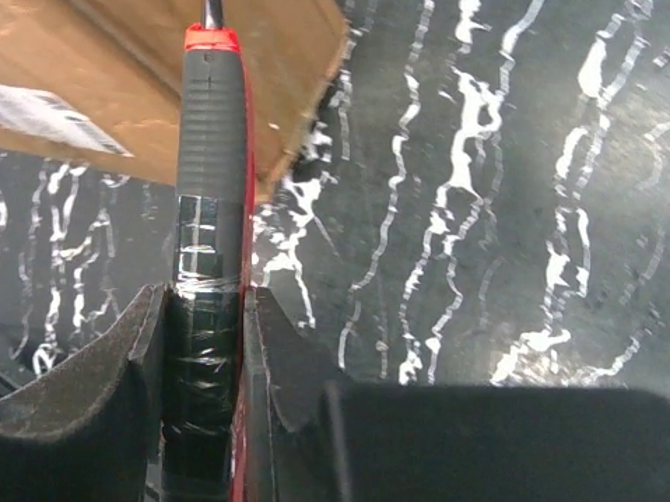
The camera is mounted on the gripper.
### how far between the point at (88, 278) and the point at (348, 132)
A) 10.6 in B) 5.1 in C) 2.5 in
A) 10.6 in

### how far away is the point at (348, 132) from the camera in this shot
A) 8.7 in B) 15.0 in
B) 15.0 in

### Of the two, the point at (179, 59) and the point at (425, 158), which is closest to the camera?
A) the point at (425, 158) B) the point at (179, 59)
B) the point at (179, 59)

